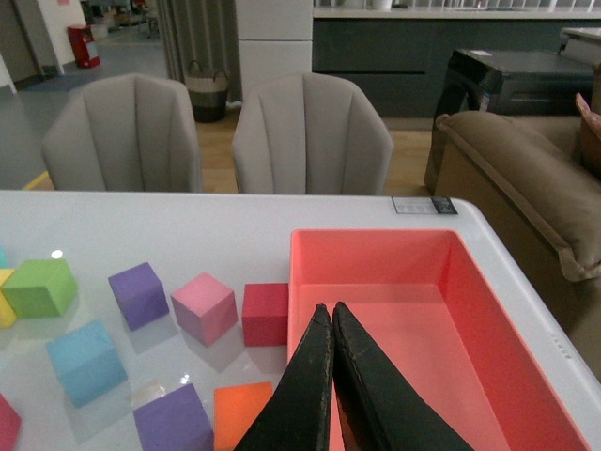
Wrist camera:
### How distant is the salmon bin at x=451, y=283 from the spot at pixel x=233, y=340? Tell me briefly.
I'd say 13.1 in.

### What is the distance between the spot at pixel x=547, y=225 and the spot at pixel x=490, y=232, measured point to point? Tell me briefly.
Somewhere around 12.5 in.

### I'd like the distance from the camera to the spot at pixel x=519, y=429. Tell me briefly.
Around 15.4 in.

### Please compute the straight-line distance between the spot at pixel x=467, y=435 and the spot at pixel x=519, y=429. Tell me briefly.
It comes to 2.1 in.

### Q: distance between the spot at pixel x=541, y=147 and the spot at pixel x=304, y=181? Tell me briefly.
It's about 31.6 in.

